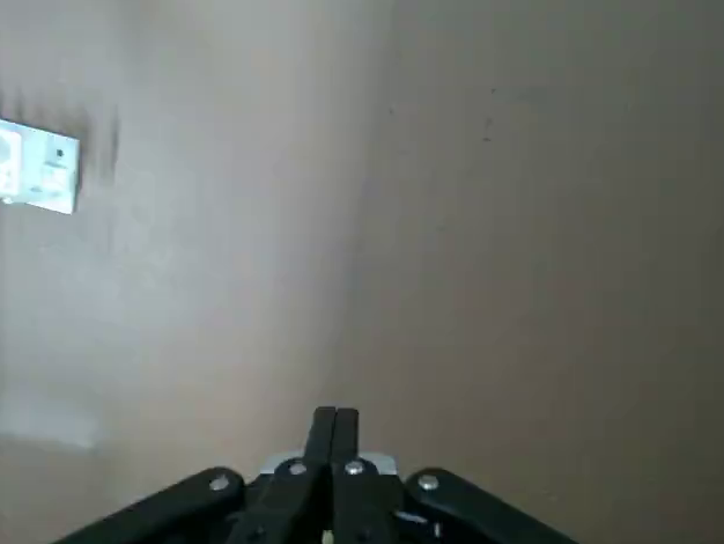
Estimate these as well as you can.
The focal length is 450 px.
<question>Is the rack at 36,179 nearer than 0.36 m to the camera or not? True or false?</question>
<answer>false</answer>
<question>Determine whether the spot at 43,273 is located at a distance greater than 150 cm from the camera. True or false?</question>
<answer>false</answer>
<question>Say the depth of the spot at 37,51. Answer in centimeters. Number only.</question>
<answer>56.0</answer>
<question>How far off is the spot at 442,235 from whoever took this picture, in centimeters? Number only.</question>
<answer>56.6</answer>
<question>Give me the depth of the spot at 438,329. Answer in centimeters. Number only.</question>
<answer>59.3</answer>
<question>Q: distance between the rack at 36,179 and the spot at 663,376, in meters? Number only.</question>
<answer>0.864</answer>
